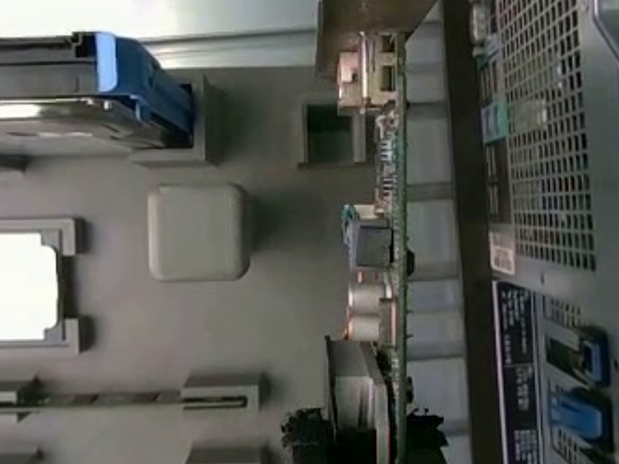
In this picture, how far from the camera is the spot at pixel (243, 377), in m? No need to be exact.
The depth is 0.35m.

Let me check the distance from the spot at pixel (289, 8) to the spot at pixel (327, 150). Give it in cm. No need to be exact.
They're about 8cm apart.

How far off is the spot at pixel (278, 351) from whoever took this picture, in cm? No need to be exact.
Around 36cm.

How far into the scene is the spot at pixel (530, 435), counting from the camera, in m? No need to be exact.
It's 0.35m away.

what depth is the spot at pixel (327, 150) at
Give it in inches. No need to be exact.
13in.

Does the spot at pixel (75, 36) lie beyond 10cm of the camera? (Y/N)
Y.

